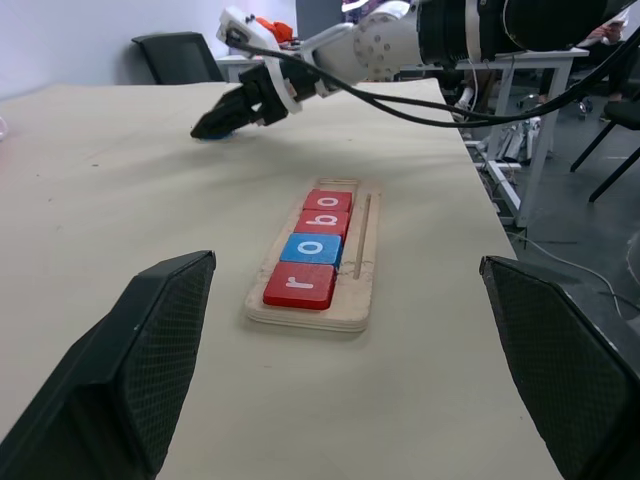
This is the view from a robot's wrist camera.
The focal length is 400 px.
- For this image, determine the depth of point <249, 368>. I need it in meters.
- 0.166 meters
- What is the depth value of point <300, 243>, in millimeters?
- 229 millimeters
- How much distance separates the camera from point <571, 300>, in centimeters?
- 6.8 centimeters
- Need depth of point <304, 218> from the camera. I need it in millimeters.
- 258 millimeters
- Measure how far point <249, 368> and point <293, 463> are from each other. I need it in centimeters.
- 4.8 centimeters
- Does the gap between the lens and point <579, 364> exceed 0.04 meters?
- yes
